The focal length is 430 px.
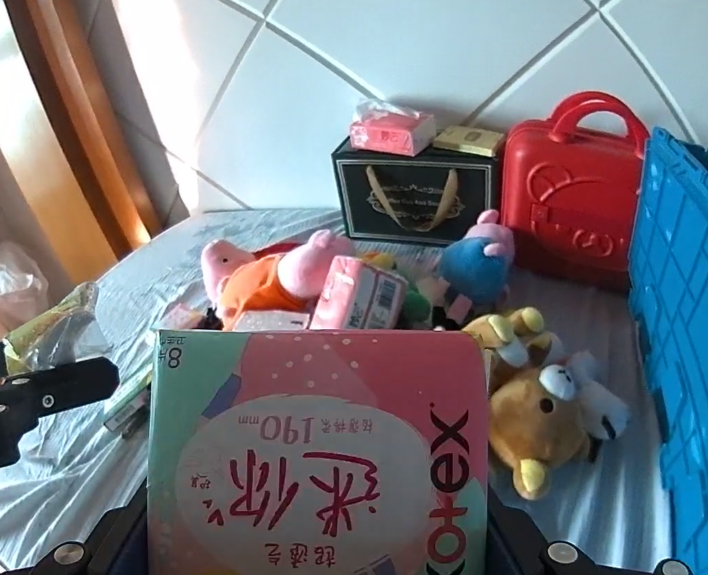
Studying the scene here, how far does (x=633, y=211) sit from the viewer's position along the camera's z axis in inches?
20.38

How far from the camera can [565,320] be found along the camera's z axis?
585 mm

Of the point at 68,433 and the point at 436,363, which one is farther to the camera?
the point at 68,433

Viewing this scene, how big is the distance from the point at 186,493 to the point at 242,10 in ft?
2.887

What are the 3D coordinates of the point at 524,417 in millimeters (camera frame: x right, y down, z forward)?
(162, 116, 365)

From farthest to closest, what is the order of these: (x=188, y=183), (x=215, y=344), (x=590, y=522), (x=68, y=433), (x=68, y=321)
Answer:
(x=188, y=183)
(x=68, y=433)
(x=590, y=522)
(x=68, y=321)
(x=215, y=344)

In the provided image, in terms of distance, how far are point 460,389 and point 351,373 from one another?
0.025 meters

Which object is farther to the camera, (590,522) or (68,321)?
(590,522)

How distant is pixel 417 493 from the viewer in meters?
0.082

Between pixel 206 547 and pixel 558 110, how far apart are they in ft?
2.311

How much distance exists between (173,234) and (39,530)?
750 mm

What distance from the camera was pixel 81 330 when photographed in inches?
5.95

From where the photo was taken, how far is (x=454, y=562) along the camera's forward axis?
7.7 centimetres

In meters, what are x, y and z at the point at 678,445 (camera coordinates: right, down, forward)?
(0.304, 0.127, 0.289)

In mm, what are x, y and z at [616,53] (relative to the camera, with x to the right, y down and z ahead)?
(452, -420, 551)

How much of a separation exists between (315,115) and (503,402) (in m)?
0.671

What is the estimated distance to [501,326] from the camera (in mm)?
400

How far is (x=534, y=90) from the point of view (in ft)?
2.149

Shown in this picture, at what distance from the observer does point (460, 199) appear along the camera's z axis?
2.265 feet

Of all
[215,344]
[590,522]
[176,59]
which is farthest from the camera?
[176,59]

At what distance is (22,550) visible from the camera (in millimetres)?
372

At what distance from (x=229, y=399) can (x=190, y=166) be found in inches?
40.68

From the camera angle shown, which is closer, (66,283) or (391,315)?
(391,315)
